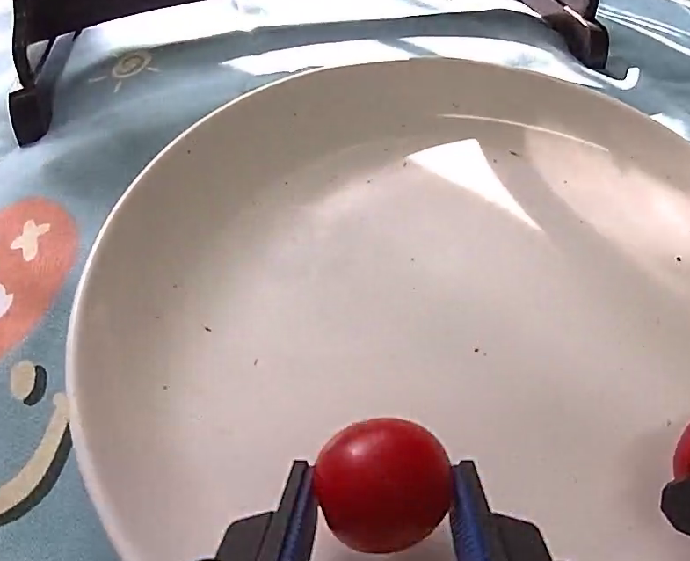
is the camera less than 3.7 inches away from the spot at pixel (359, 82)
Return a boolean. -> false
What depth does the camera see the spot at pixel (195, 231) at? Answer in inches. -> I'd estimate 7.0 inches.
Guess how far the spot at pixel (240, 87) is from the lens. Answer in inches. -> Roughly 9.8 inches from the viewpoint.
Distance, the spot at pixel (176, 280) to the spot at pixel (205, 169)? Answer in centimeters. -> Just about 4.4 centimeters.
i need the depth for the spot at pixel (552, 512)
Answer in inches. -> Approximately 5.1 inches.
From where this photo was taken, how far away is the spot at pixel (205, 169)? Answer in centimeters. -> That's 18.7 centimeters.
